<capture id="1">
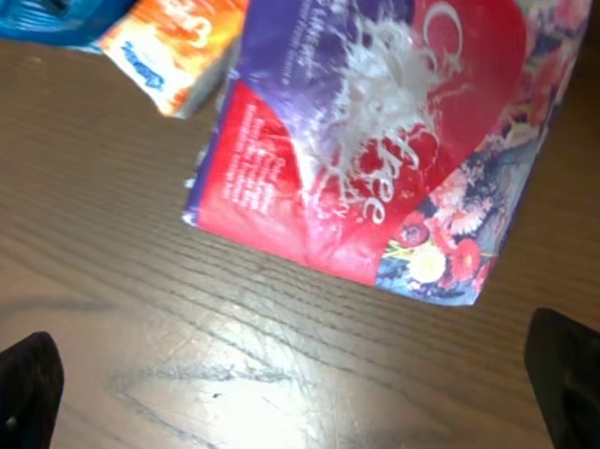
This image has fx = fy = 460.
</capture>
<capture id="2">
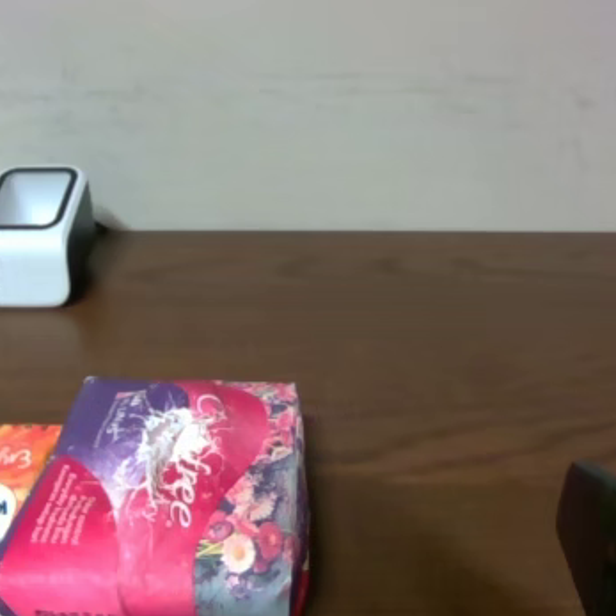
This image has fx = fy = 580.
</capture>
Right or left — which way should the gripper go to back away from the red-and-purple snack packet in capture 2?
right
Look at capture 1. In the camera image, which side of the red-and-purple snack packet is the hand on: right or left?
left
